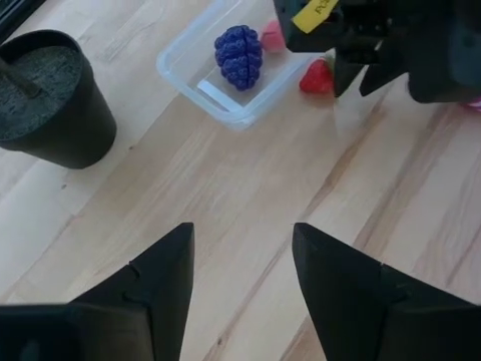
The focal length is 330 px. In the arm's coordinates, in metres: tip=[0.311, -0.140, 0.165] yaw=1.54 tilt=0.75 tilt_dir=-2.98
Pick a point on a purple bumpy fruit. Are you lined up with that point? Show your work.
Purple bumpy fruit: at (238, 54)
Going straight down, the gripper lands at: (265, 283)
Offset right in the image ≈ -0.011 m
Offset up in the image ≈ 0.211 m
Image right, in the arm's axes = (cos(yaw), sin(yaw)) = (cos(1.54), sin(1.54)) = (0.031, 1.000)
Image up, in the arm's axes = (-sin(yaw), cos(yaw)) = (-1.000, 0.031)
Move = offset right × image right + offset up × image up = -0.011 × (0.031, 1.000) + 0.211 × (-1.000, 0.031) = (-0.211, -0.004) m
Target = tip + move = (0.311, -0.140) + (-0.211, -0.004) = (0.100, -0.144) m
Distance to move = √((-0.211)² + (-0.004)²) = 0.211 m
Lined up (within 0.02 m)? 0.211 ≥ 0.02, so no
